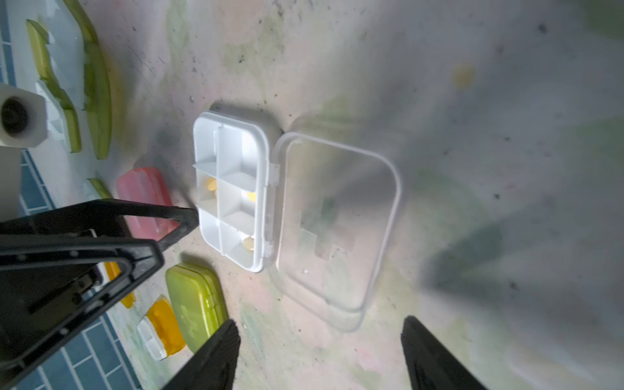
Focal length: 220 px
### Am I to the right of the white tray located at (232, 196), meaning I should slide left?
yes

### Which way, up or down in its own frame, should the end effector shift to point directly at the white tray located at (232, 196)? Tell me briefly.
You'd move up.

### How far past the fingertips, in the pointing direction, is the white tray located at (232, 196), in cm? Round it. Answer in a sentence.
The white tray located at (232, 196) lies ahead of the gripper tips, along the gripper axis, by 8 cm.

